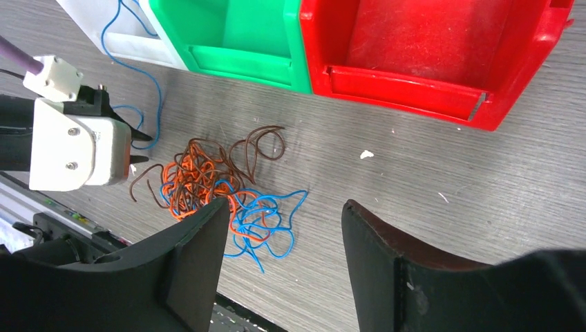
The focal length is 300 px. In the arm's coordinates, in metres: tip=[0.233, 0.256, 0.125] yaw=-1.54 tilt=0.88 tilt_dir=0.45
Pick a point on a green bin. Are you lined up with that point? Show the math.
Green bin: at (235, 37)
Going straight down, the gripper lands at: (344, 179)
Error right in the image ~ -0.102 m
Error up in the image ~ 0.127 m
Image right, in the arm's axes = (cos(yaw), sin(yaw)) = (cos(-1.54), sin(-1.54)) = (0.031, -1.000)
Image up, in the arm's axes = (-sin(yaw), cos(yaw)) = (1.000, 0.031)
Move = error right * image right + error up * image up = -0.102 * (0.031, -1.000) + 0.127 * (1.000, 0.031) = (0.124, 0.106) m
Target = tip + move = (0.233, 0.256) + (0.124, 0.106) = (0.357, 0.362) m
Distance to move = sqrt(0.124**2 + 0.106**2) = 0.163 m
Lined up (within 0.02 m)? 0.163 >= 0.02, so no
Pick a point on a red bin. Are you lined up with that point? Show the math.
Red bin: at (440, 59)
Going straight down, the gripper lands at: (344, 179)
Error right in the image ~ 0.069 m
Error up in the image ~ 0.089 m
Image right, in the arm's axes = (cos(yaw), sin(yaw)) = (cos(-1.54), sin(-1.54)) = (0.031, -1.000)
Image up, in the arm's axes = (-sin(yaw), cos(yaw)) = (1.000, 0.031)
Move = error right * image right + error up * image up = 0.069 * (0.031, -1.000) + 0.089 * (1.000, 0.031) = (0.091, -0.066) m
Target = tip + move = (0.233, 0.256) + (0.091, -0.066) = (0.324, 0.190) m
Distance to move = sqrt(0.091**2 + (-0.066)**2) = 0.112 m
Lined up (within 0.02 m)? 0.112 >= 0.02, so no
